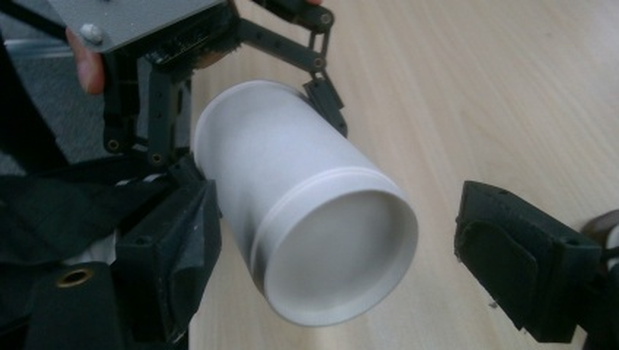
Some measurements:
[request] Say how far the surface at (583, 178) is from the surface at (444, 166). Answer in cm. Just the number.
[reply] 11.9
[request] Please report the distance between the lens and the surface at (583, 178). Answer in cm. Just the number.
[reply] 26.4
[request] At what distance from the camera does the surface at (159, 306) appear? Answer in cm. Just the number.
[reply] 6.3
[request] Answer this for the image: the surface at (302, 124) closer to the camera than the surface at (352, 59)? Write 1 for yes and 0 for no.
[reply] 1
[request] Is the surface at (129, 162) less than 90 cm out from the lens? Write 1 for yes and 0 for no.
[reply] 1
[request] If I'm looking through this camera, how far away is the surface at (444, 166)? Answer in cm. Just the number.
[reply] 25.9
[request] What's the range from the camera to the surface at (275, 248)? Answer in cm. Just the number.
[reply] 10.1
